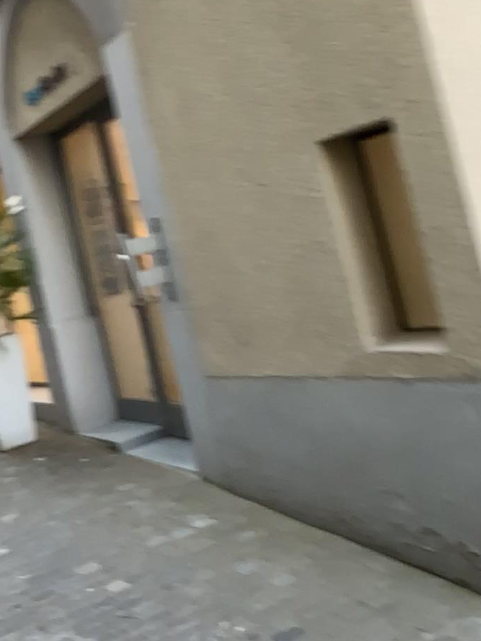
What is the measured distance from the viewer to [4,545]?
5103 millimetres

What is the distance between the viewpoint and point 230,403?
198 inches

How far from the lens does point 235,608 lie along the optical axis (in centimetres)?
394

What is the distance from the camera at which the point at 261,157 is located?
4289mm

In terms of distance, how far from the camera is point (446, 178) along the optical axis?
331cm

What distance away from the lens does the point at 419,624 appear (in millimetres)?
3553

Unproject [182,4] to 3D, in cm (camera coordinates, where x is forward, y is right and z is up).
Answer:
(459, -24, 131)

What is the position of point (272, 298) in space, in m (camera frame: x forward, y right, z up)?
(4.48, 0.13, 0.09)

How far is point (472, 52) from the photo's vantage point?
330cm

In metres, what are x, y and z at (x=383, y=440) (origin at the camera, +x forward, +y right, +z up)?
(4.03, 0.49, -0.41)

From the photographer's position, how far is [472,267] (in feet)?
10.9

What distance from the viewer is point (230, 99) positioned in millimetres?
4411
